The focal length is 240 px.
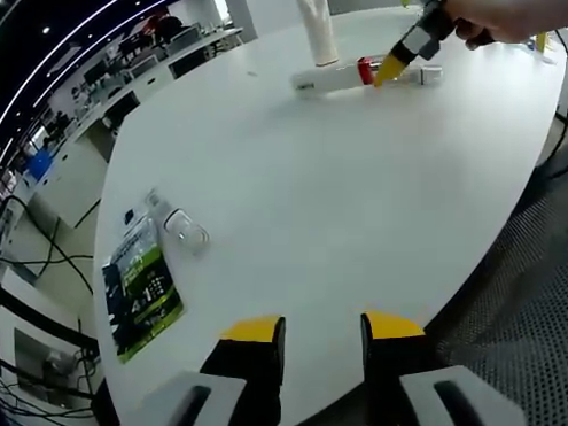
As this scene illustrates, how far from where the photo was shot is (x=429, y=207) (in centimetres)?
17.7

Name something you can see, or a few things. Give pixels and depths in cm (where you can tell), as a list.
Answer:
- tube [317,22]: 29.2 cm
- clear bottle [421,76]

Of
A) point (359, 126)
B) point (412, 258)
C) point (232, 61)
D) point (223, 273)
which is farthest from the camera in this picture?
point (232, 61)

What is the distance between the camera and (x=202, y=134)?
0.385 metres

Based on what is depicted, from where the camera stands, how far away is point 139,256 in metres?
0.251

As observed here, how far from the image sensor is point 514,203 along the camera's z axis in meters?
0.144

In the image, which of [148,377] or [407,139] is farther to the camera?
[407,139]

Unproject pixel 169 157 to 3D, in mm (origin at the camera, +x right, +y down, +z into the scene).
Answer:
(-202, -92, 380)

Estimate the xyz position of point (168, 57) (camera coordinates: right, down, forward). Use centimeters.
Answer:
(-157.1, -192.2, 237.6)

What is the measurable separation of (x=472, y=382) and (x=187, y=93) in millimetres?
787

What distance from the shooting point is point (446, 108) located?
248 millimetres

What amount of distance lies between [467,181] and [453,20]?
0.590 ft

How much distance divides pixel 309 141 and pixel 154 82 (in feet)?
7.397

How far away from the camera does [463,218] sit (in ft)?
0.522

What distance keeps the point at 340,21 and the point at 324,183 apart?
102.0 cm

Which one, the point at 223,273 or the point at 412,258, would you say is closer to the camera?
the point at 412,258

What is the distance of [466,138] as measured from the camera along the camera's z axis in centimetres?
20.7

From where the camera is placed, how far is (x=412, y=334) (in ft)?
0.256
